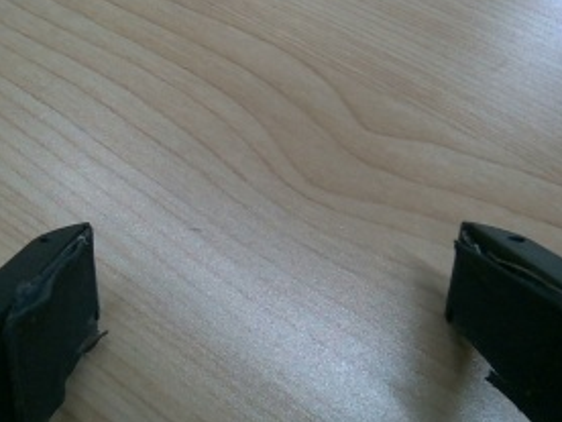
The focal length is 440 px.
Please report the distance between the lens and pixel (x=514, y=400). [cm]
7.7 cm.

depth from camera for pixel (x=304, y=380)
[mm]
97 mm.

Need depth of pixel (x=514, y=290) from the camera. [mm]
75 mm.

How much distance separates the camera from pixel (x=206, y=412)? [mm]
92 mm.

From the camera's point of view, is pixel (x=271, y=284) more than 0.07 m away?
Yes.

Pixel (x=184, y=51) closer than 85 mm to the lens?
No.

